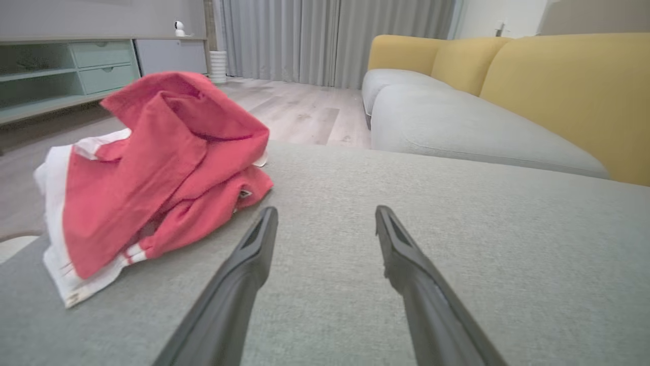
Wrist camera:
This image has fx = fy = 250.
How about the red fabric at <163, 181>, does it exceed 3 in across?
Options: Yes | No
Yes
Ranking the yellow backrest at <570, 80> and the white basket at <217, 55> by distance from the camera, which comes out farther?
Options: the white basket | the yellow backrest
the white basket
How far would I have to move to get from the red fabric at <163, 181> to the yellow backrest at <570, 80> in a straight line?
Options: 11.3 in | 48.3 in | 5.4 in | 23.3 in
48.3 in
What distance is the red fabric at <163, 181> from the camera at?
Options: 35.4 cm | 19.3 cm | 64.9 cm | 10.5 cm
19.3 cm
